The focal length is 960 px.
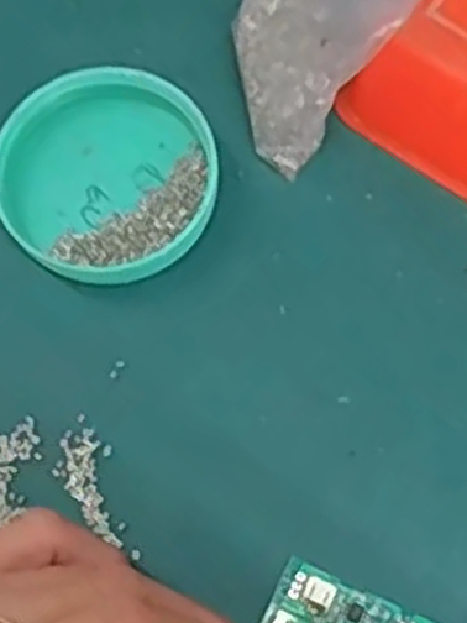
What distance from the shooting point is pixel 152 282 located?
0.972ft

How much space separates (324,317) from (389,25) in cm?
8.6

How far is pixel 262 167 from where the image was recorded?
0.31 meters

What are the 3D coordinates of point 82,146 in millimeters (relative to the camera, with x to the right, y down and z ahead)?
(-47, -51, 311)

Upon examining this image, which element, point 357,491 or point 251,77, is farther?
point 251,77

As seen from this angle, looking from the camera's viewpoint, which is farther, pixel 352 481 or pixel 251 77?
pixel 251 77

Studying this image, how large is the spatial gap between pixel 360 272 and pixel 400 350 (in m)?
0.03

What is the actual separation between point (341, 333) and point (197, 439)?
54 millimetres

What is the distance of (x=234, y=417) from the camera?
0.920ft

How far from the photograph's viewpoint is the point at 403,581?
25.9 centimetres

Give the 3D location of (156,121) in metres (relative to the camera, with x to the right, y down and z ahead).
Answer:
(-0.024, -0.059, 0.309)

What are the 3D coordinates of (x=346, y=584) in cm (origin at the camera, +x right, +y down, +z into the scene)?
(3.1, 7.6, 25.9)

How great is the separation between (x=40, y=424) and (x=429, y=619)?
12.5 cm

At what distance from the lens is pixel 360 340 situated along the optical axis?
0.937 feet

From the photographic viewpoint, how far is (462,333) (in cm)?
28.3

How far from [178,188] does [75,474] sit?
0.304ft

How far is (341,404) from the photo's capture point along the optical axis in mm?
278

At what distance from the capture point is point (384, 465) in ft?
0.89

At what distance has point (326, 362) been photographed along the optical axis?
28.3 cm

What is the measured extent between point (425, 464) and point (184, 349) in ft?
0.26
